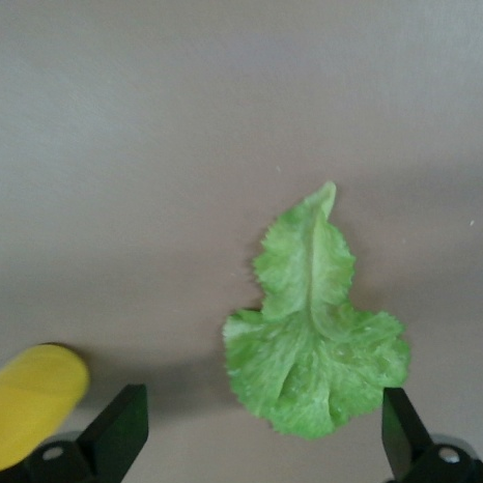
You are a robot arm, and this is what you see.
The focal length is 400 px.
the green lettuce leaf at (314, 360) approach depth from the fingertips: 96 mm
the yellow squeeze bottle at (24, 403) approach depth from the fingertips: 38 mm
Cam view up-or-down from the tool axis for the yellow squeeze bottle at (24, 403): down
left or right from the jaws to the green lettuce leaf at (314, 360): right
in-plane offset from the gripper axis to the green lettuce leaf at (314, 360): right by 25 mm / down by 23 mm
